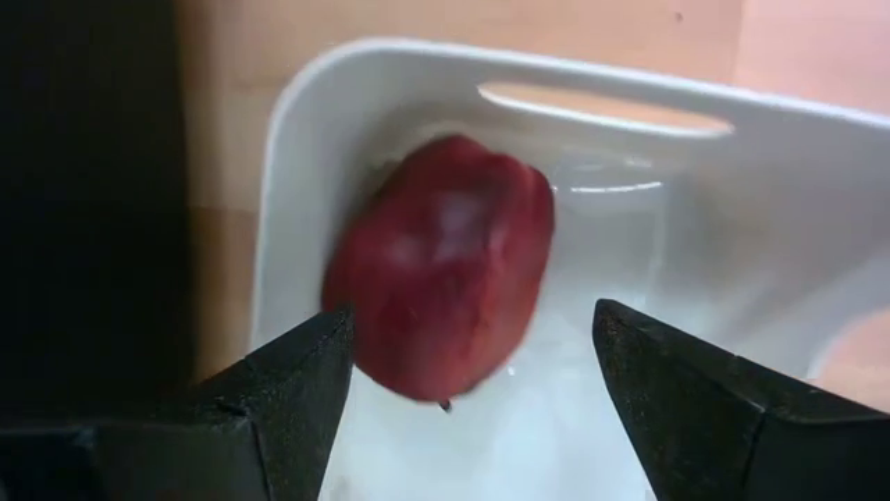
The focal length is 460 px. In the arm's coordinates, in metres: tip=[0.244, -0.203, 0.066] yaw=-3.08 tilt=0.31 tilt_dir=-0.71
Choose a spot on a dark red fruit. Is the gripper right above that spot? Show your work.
Dark red fruit: pixel (444, 284)
Spot straight below the gripper: (493, 309)
Error right in the image ≈ -0.013 m
Error up in the image ≈ 0.008 m
Image right, in the arm's axes = (cos(yaw), sin(yaw)) = (cos(-3.08), sin(-3.08)) = (-0.998, -0.062)
Image up, in the arm's axes = (-sin(yaw), cos(yaw)) = (0.062, -0.998)
Move = error right · image right + error up · image up = -0.013 · (-0.998, -0.062) + 0.008 · (0.062, -0.998) = (0.013, -0.007) m
Goal = tip + move = (0.244, -0.203) + (0.013, -0.007) = (0.257, -0.210) m
Distance to move = √(0.013² + (-0.007)²) = 0.015 m
Lined up (within 0.02 m)? 0.015 < 0.02, so yes
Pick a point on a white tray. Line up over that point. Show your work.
White tray: pixel (723, 279)
Spot straight below the gripper: (493, 309)
Error right in the image ≈ 0.077 m
Error up in the image ≈ 0.000 m
Image right, in the arm's axes = (cos(yaw), sin(yaw)) = (cos(-3.08), sin(-3.08)) = (-0.998, -0.062)
Image up, in the arm's axes = (-sin(yaw), cos(yaw)) = (0.062, -0.998)
Move = error right · image right + error up · image up = 0.077 · (-0.998, -0.062) + 0.000 · (0.062, -0.998) = (-0.077, -0.005) m
Goal = tip + move = (0.244, -0.203) + (-0.077, -0.005) = (0.167, -0.208) m
Distance to move = √((-0.077)² + (-0.005)²) = 0.077 m
Lined up already (within 0.02 m)? 0.077 ≥ 0.02, so no
